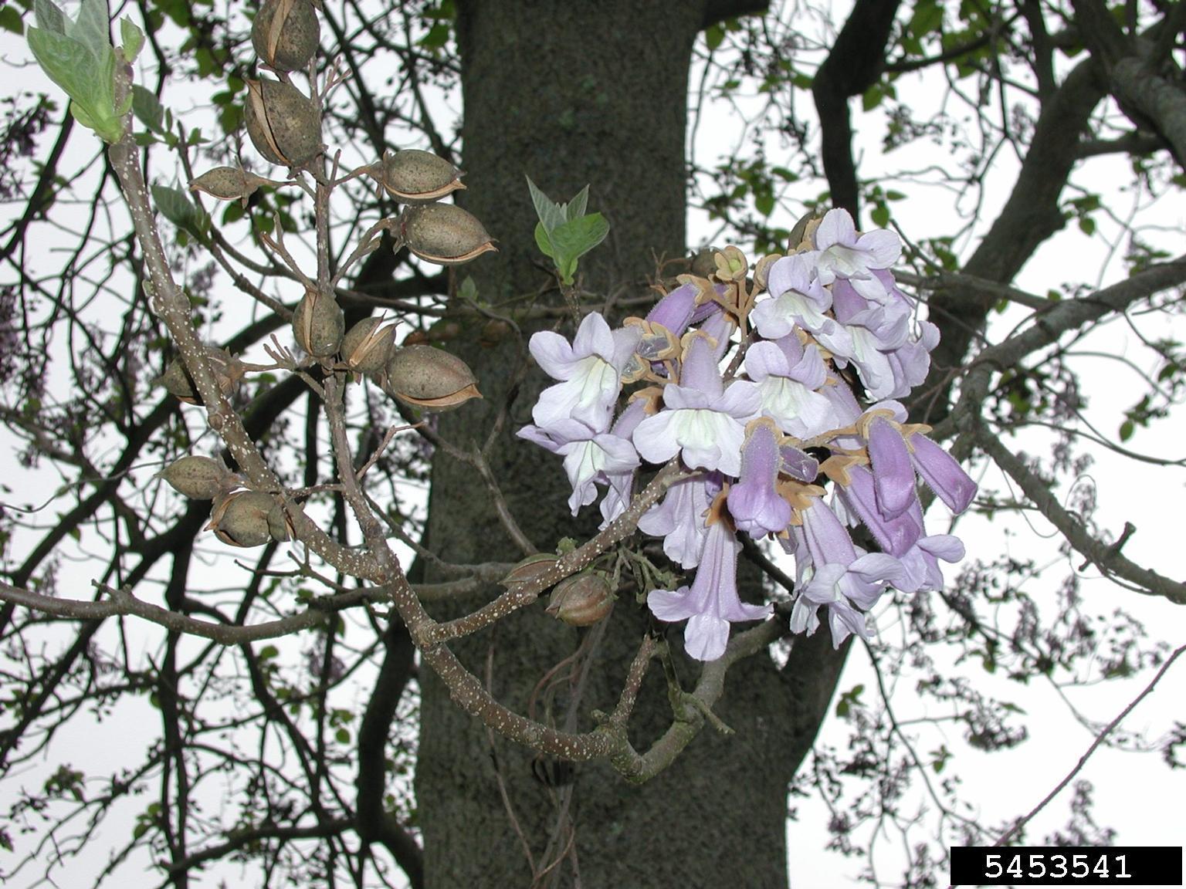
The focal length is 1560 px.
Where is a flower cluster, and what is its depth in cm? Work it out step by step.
Pixel: (764, 430)
Opposite edges: (537, 334), (960, 544)
Span in pixels = √((960 − 537)² + (544 − 334)²) = 472 px
Actual span ≈ 18.2 cm
Distance from the camera = focal length × actual span / span in pixels = 1560 × 18.2 / 472 = 60.2 cm
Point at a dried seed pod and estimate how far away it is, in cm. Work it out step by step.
Pixel: (429, 378)
Opposite edges: (385, 369), (480, 393)
Span in pixels = √((480 − 385)² + (393 − 369)²) = 98 px
Actual span ≈ 3.7 cm
Distance from the camera = focal length × actual span / span in pixels = 1560 × 3.7 / 98 = 58.9 cm
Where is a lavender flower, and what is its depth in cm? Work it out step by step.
Pixel: (708, 597)
Opposite edges: (692, 657), (728, 526)
Span in pixels = √((728 − 692)² + (657 − 526)²) = 136 px
Actual span ≈ 5.5 cm
Distance from the camera = focal length × actual span / span in pixels = 1560 × 5.5 / 136 = 63.1 cm
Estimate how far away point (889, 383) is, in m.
0.624
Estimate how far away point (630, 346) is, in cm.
59.6
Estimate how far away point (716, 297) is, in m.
0.630
